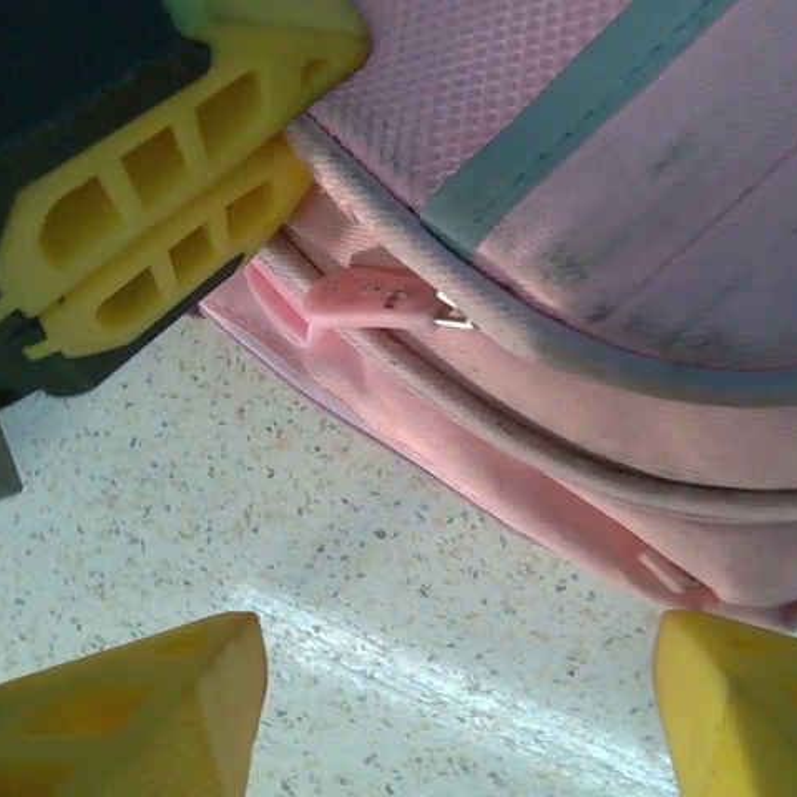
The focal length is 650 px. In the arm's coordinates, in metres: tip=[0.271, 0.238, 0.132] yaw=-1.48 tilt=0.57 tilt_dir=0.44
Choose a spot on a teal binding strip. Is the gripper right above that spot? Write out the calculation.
Teal binding strip: at (651, 32)
Where the gripper would land: (538, 537)
Offset right in the picture ≈ 0.029 m
Offset up in the picture ≈ 0.082 m
Picture right, in the arm's axes = (cos(yaw), sin(yaw)) = (cos(-1.48), sin(-1.48)) = (0.091, -0.996)
Picture up, in the arm's axes = (-sin(yaw), cos(yaw)) = (0.996, 0.091)
Move = offset right · picture right + offset up · picture up = 0.029 · (0.091, -0.996) + 0.082 · (0.996, 0.091) = (0.084, -0.021) m
Goal = tip + move = (0.271, 0.238) + (0.084, -0.021) = (0.355, 0.217) m
Distance to move = √(0.084² + (-0.021)²) = 0.087 m
Lined up (within 0.02 m)? 0.087 ≥ 0.02, so no
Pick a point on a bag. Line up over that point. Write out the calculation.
Bag: at (691, 215)
Where the gripper would land: (538, 537)
Offset right in the picture ≈ 0.032 m
Offset up in the picture ≈ 0.058 m
Picture right, in the arm's axes = (cos(yaw), sin(yaw)) = (cos(-1.48), sin(-1.48)) = (0.091, -0.996)
Picture up, in the arm's axes = (-sin(yaw), cos(yaw)) = (0.996, 0.091)
Move = offset right · picture right + offset up · picture up = 0.032 · (0.091, -0.996) + 0.058 · (0.996, 0.091) = (0.061, -0.027) m
Goal = tip + move = (0.271, 0.238) + (0.061, -0.027) = (0.332, 0.211) m
Distance to move = √(0.061² + (-0.027)²) = 0.067 m
Already lined up (within 0.02 m)? 0.067 ≥ 0.02, so no
